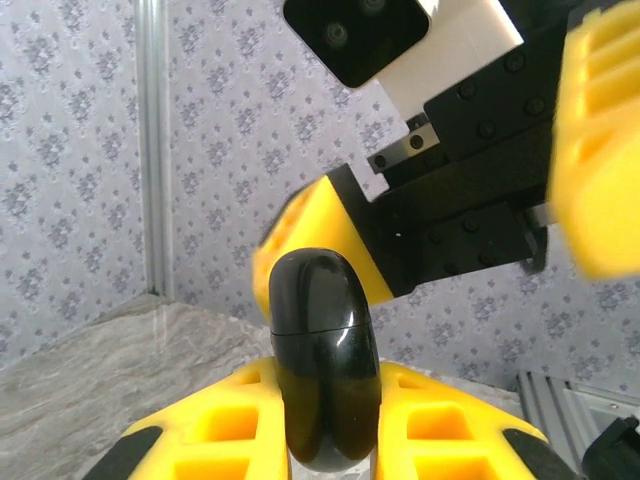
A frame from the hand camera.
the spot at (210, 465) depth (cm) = 5.5
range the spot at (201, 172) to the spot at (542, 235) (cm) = 70.3
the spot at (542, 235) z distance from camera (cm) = 15.2
